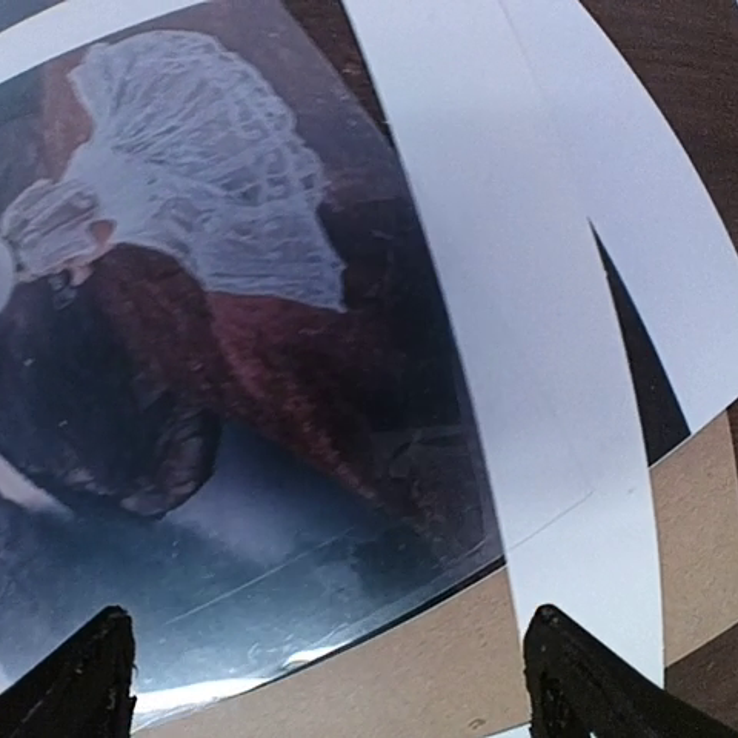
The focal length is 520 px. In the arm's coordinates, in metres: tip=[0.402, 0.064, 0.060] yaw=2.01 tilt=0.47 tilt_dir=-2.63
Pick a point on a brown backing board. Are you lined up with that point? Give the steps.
Brown backing board: pixel (691, 523)
Going straight down, the gripper lands at: (335, 571)
Gap right in the image ~ 0.117 m
Gap up in the image ~ 0.002 m
Image right, in the arm's axes = (cos(yaw), sin(yaw)) = (cos(2.01), sin(2.01)) = (-0.425, 0.905)
Image up, in the arm's axes = (-sin(yaw), cos(yaw)) = (-0.905, -0.425)
Move = gap right * image right + gap up * image up = 0.117 * (-0.425, 0.905) + 0.002 * (-0.905, -0.425) = (-0.052, 0.105) m
New position = tip + move = (0.402, 0.064) + (-0.052, 0.105) = (0.350, 0.169) m
Length of the move = sqrt((-0.052)**2 + 0.105**2) = 0.117 m
Lined up (within 0.02 m)? 0.117 >= 0.02, so no
